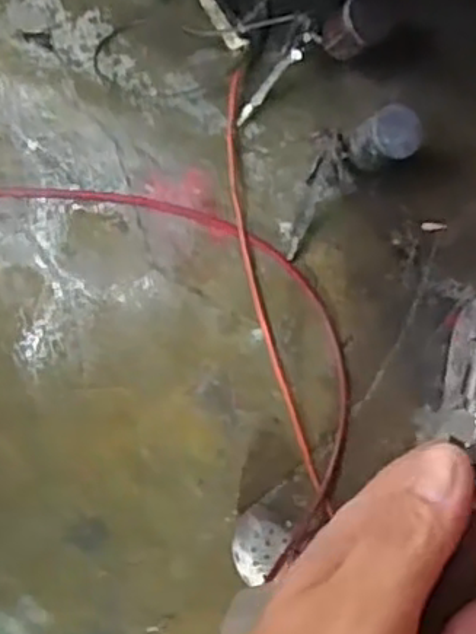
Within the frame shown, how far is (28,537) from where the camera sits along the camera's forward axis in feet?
4.640

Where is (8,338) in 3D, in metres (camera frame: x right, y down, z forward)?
(-0.400, 0.038, 1.461)

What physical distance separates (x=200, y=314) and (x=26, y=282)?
0.309 metres

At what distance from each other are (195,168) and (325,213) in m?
0.235

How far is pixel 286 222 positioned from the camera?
1445 mm

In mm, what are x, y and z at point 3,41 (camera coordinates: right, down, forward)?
(-419, -488, 1537)

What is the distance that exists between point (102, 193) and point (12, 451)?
47.2 cm

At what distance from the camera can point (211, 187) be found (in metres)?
1.464

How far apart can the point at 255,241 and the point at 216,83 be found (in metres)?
0.281

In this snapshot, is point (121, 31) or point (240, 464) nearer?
point (240, 464)

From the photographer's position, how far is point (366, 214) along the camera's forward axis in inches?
56.83

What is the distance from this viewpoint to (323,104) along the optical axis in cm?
148.7

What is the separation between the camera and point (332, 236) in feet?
4.714

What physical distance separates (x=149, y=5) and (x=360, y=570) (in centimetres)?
144.2

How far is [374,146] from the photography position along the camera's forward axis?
132.7 centimetres

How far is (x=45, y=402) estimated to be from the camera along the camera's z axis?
1.449 m

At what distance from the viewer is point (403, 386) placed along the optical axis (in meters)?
1.391

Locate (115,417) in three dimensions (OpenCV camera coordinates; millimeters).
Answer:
(-209, 172, 1435)

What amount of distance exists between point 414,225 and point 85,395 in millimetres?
620
